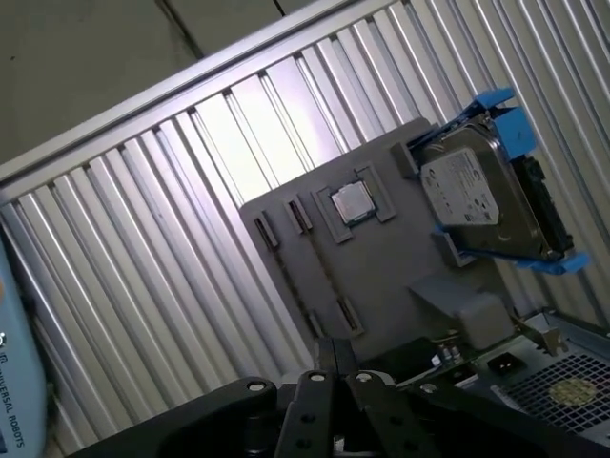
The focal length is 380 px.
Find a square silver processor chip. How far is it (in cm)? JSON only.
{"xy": [353, 200], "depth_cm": 35.6}
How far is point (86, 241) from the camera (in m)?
0.38
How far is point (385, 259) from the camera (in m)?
0.37
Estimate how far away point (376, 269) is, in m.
0.37
